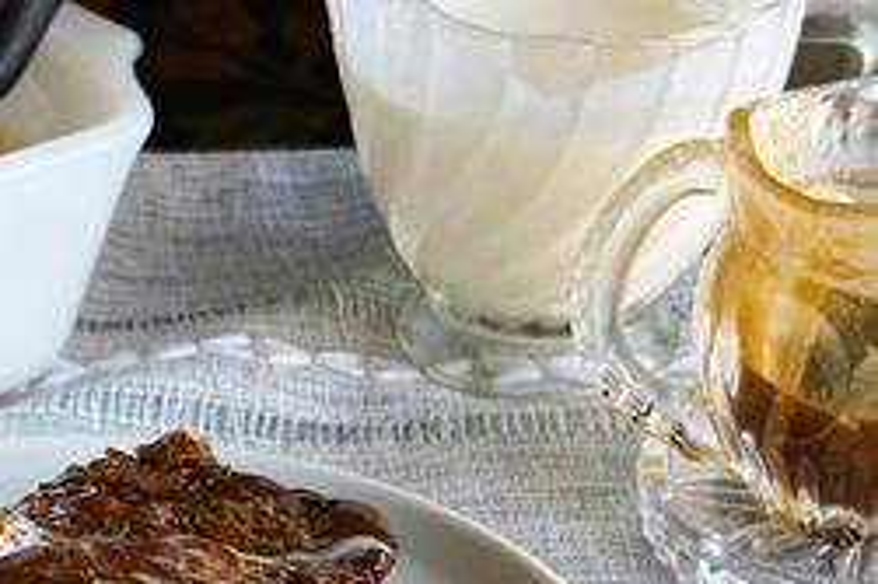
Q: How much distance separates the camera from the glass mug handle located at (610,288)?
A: ~79.9 centimetres
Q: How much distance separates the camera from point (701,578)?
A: ~78.6 centimetres
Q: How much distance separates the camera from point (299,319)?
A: ~89.8 centimetres
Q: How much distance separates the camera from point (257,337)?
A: ~88.6 centimetres
